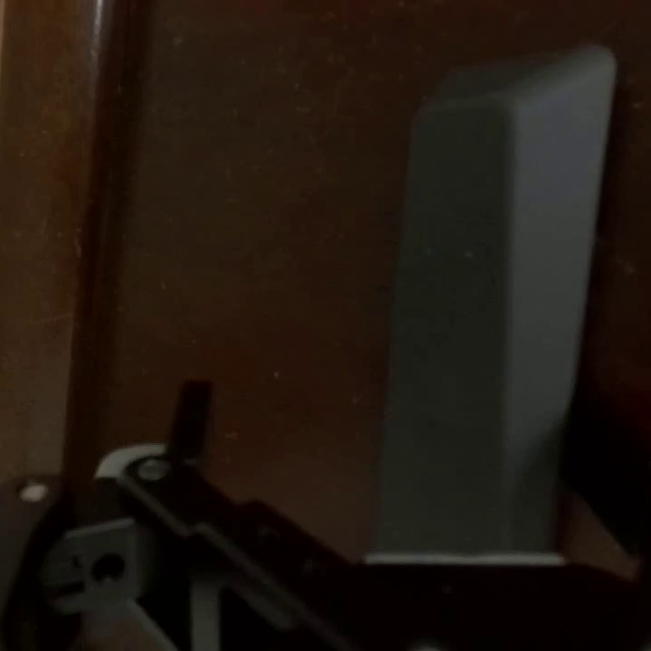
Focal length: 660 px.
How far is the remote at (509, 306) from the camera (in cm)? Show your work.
Real size ≈ 4.2 cm
Opposite edges: (393, 292), (584, 315)
Apparent size = √((584 − 393)² + (315 − 292)²) = 192 px
Distance = focal length × real size / apparent size = 660 × 4.2 / 192 = 14.4 cm
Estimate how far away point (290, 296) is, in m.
0.209
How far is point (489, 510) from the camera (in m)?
0.148
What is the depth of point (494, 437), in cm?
14.5
